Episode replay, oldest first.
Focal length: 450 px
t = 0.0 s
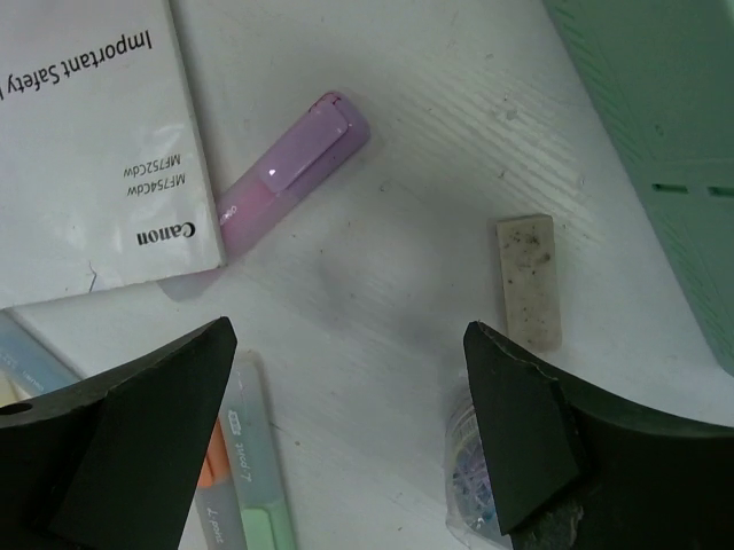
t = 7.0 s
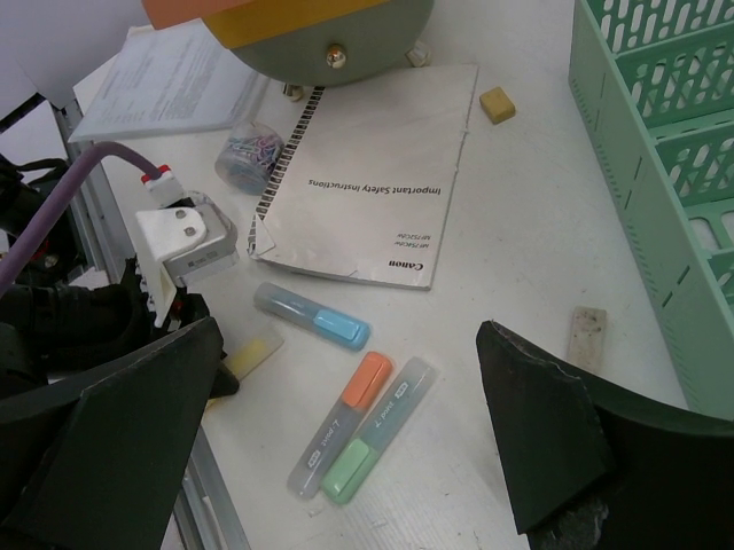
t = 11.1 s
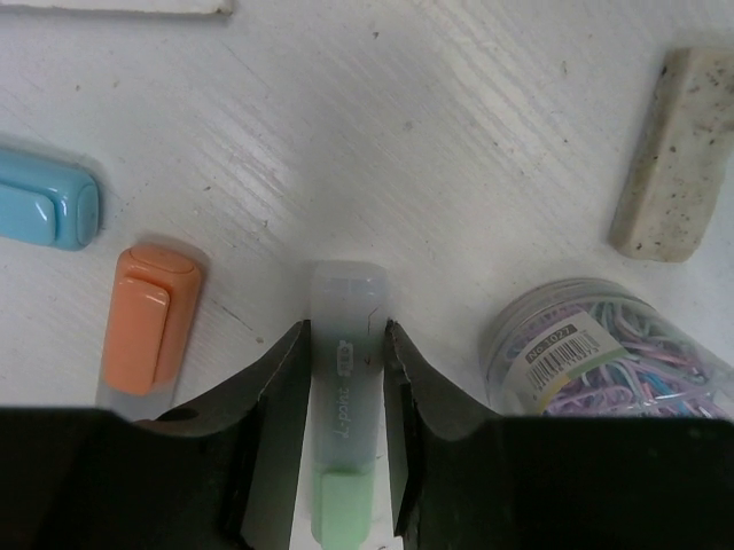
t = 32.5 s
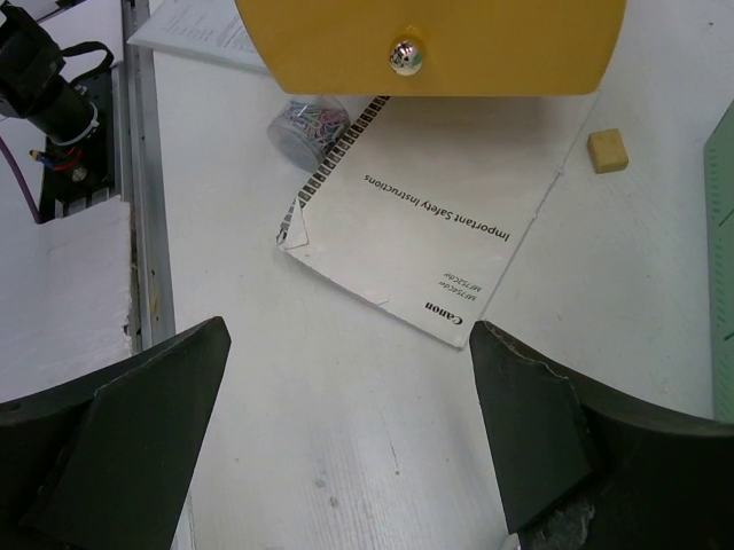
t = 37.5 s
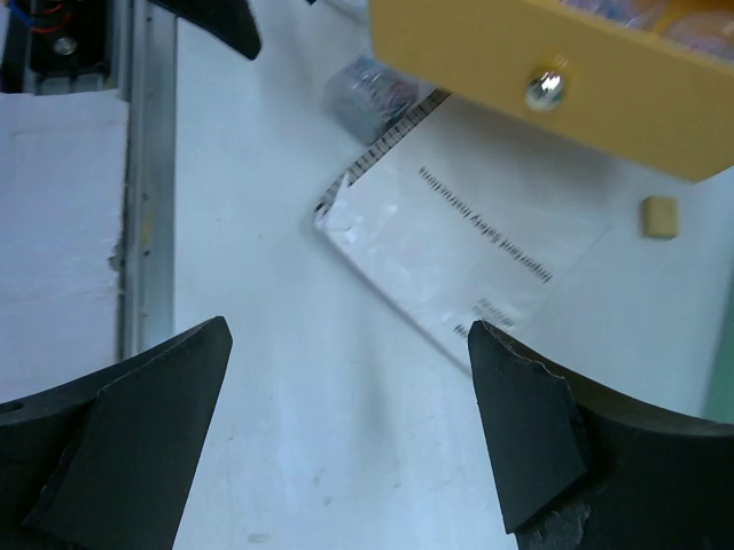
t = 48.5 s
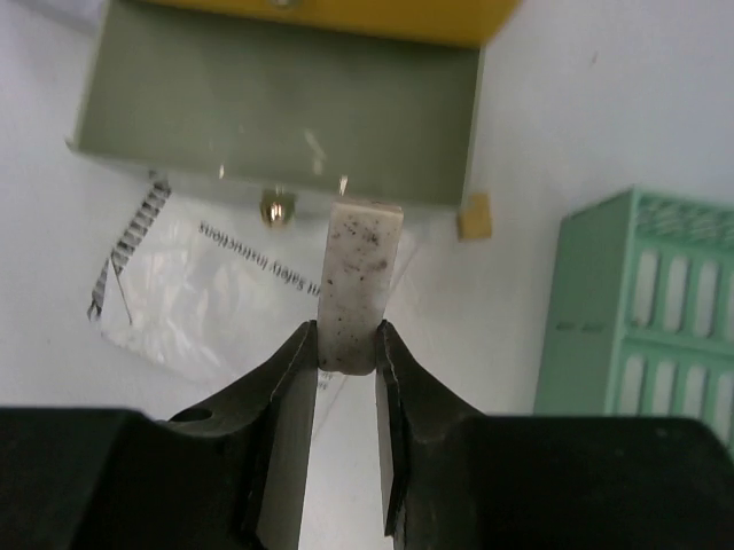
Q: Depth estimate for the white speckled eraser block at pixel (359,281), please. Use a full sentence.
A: The estimated depth of the white speckled eraser block at pixel (359,281) from the camera is 139 mm.
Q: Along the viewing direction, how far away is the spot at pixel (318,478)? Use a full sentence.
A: The spot at pixel (318,478) is at a depth of 322 mm.
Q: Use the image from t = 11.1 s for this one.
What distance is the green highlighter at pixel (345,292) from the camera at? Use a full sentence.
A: The camera is separated from the green highlighter at pixel (345,292) by 134 mm.
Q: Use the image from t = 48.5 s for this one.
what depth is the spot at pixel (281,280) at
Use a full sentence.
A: The spot at pixel (281,280) appears at a camera distance of 325 mm.
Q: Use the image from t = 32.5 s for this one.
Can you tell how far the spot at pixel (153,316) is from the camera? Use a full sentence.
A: The camera sees the spot at pixel (153,316) at a depth of 416 mm.
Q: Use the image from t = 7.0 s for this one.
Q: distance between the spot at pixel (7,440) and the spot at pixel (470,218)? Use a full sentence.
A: Going straight from the spot at pixel (7,440) to the spot at pixel (470,218) covers 364 mm.
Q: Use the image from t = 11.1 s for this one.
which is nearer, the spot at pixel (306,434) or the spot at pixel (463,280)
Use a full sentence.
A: Measured from the camera, the closer of the spot at pixel (306,434) and the spot at pixel (463,280) is the spot at pixel (463,280).
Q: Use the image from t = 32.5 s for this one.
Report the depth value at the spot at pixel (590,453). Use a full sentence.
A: The camera sees the spot at pixel (590,453) at a depth of 73 mm.
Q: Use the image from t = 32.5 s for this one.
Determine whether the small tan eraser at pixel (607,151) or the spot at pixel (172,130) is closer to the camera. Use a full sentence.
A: Weighing the small tan eraser at pixel (607,151) against the spot at pixel (172,130) for camera distance, the nearer is the small tan eraser at pixel (607,151).
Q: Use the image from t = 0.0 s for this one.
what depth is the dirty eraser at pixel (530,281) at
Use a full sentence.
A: The dirty eraser at pixel (530,281) sits 172 mm from the camera.
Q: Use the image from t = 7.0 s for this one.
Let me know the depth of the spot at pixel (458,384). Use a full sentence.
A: From the lens, the spot at pixel (458,384) is about 331 mm away.
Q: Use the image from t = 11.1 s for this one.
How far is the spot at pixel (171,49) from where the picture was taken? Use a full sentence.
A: The estimated depth of the spot at pixel (171,49) from the camera is 112 mm.
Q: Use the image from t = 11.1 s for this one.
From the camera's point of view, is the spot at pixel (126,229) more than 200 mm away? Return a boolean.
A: false
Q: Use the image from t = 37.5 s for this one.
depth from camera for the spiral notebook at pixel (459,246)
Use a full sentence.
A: The spiral notebook at pixel (459,246) has a depth from the camera of 353 mm.
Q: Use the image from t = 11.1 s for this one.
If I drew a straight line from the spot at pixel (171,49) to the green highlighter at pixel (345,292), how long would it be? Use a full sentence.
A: The estimated distance from the green highlighter at pixel (345,292) to the spot at pixel (171,49) is 78 mm.
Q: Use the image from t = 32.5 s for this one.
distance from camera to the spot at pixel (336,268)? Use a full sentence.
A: Looking through the camera, the spot at pixel (336,268) is about 360 mm away.
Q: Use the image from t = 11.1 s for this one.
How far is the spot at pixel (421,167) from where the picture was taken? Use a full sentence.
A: The spot at pixel (421,167) has a depth from the camera of 126 mm.
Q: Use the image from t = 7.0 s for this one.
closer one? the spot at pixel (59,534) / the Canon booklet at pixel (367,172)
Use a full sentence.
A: Depth-wise, of the spot at pixel (59,534) and the Canon booklet at pixel (367,172), the nearer is the spot at pixel (59,534).
